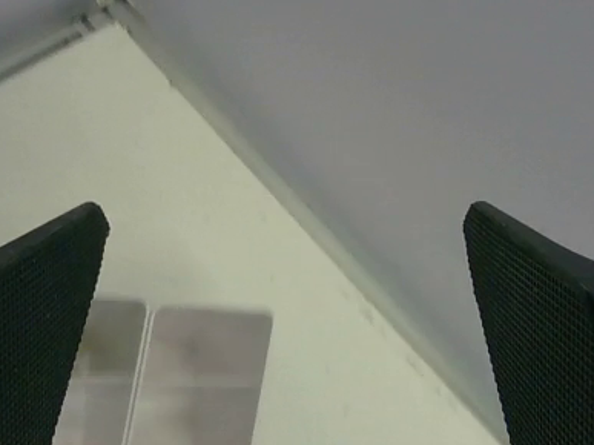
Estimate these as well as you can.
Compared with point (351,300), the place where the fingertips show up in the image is higher.
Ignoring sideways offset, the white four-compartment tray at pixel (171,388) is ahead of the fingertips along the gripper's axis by 7.0 centimetres.
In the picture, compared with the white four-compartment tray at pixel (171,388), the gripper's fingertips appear higher.
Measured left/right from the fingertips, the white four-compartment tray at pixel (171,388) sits 8.8 centimetres to the left.
